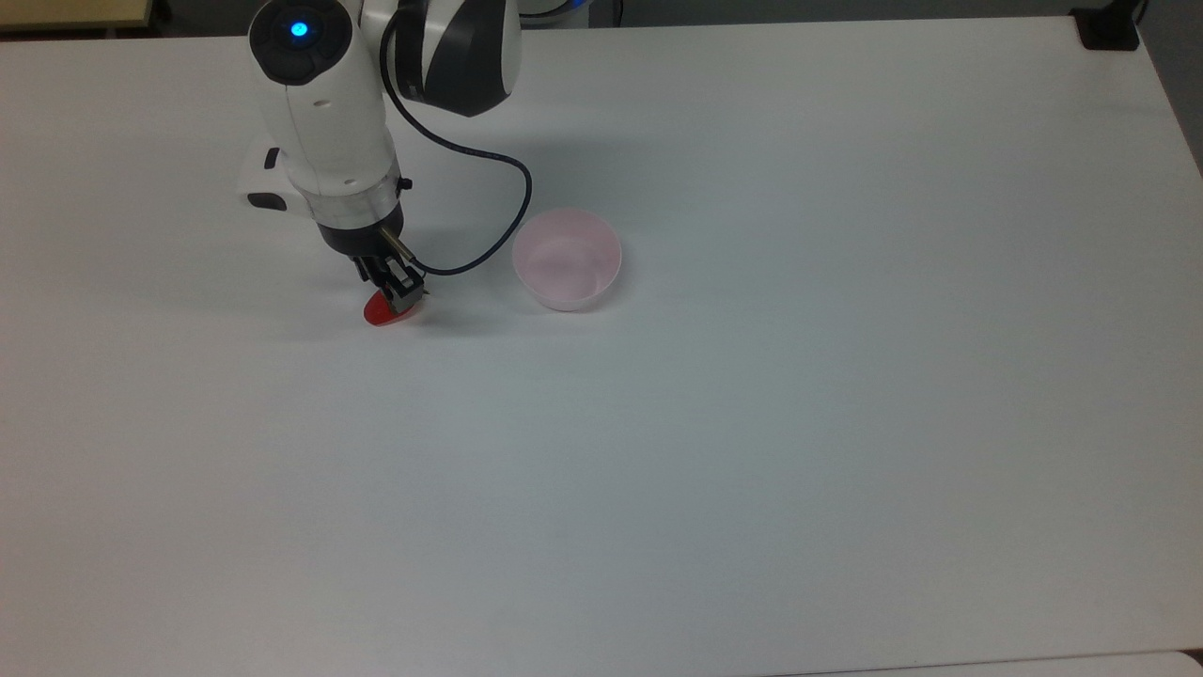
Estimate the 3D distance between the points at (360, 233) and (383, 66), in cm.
14.8
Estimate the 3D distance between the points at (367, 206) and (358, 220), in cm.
1.8
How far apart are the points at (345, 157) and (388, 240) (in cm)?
13.9
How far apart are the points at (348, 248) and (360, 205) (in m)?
0.08
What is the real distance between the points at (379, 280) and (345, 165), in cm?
19.1
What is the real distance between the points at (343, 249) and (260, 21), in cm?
22.4
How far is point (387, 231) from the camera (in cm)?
73.8
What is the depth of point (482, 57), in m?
0.63
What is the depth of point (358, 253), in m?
0.74
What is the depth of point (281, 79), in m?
0.56
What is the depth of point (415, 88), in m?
0.65
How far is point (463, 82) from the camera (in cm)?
63.3
